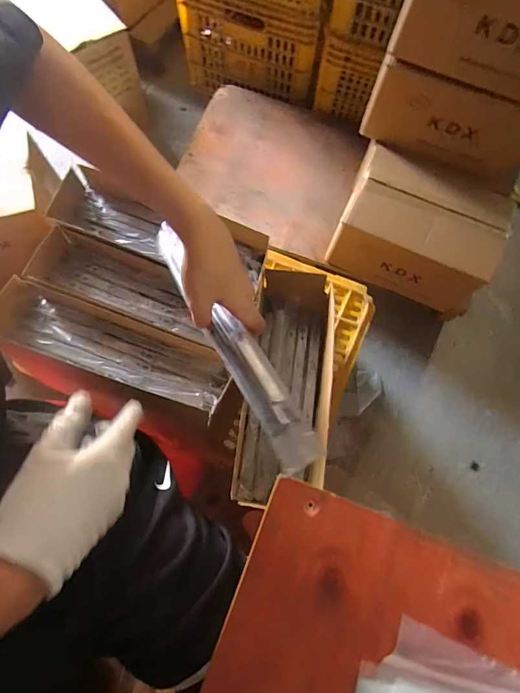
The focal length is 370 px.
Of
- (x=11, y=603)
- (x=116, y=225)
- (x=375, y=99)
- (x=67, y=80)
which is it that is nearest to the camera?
(x=11, y=603)

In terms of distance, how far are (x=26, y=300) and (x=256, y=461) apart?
403 millimetres

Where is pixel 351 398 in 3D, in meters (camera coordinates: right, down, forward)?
(0.235, 0.136, 0.952)

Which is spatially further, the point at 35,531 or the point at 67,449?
the point at 67,449

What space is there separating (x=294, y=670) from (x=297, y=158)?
1.066m

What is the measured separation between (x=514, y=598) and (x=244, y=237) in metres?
0.499

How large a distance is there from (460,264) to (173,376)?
0.611 metres

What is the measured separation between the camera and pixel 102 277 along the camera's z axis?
56.6 cm

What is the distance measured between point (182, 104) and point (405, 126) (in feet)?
2.603

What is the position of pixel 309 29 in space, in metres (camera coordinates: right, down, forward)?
(0.118, -0.768, 0.908)

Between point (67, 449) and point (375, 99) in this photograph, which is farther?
point (375, 99)

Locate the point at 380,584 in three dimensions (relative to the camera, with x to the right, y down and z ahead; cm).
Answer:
(8.6, 17.0, 26.1)

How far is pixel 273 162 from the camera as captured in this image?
1.012 m

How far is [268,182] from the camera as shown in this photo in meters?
0.997

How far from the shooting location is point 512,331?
1042mm

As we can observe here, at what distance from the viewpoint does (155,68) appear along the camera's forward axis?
1.239m

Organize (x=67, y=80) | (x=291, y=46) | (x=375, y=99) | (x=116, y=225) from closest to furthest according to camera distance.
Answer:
(x=67, y=80), (x=116, y=225), (x=375, y=99), (x=291, y=46)

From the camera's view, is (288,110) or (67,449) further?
(288,110)

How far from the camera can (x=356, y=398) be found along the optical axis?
95.3 centimetres

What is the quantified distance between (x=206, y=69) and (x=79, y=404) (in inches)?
49.12

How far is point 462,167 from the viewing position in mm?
794

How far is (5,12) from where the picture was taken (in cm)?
24.3

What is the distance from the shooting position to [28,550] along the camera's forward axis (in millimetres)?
230
